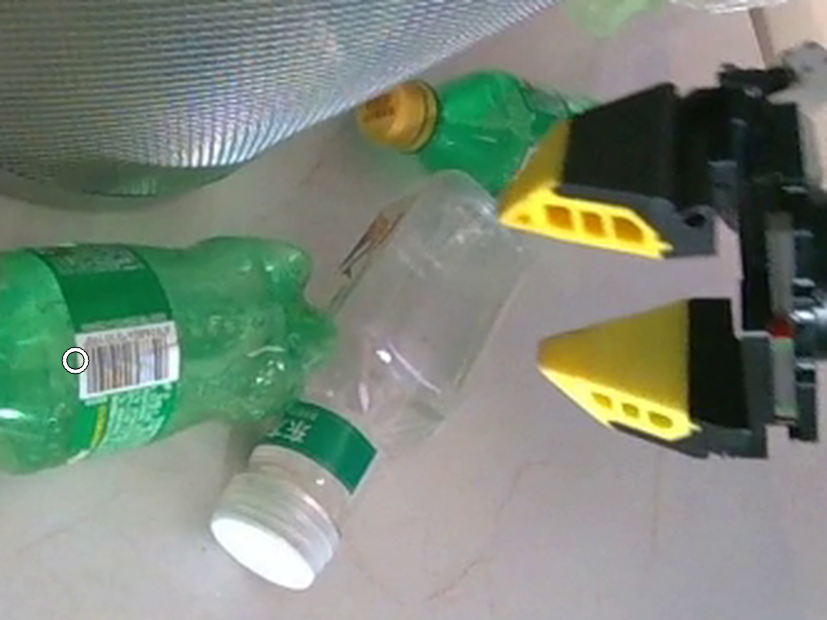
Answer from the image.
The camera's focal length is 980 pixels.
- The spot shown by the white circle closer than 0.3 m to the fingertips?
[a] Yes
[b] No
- [a]
